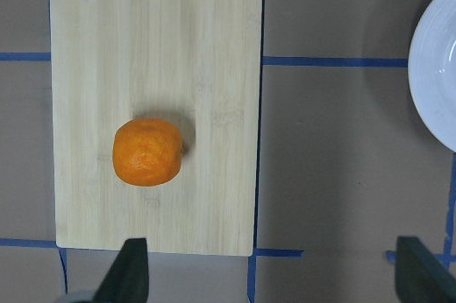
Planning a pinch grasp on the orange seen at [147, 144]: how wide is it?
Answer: 7.1 centimeters.
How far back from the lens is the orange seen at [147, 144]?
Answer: 41.9 centimeters.
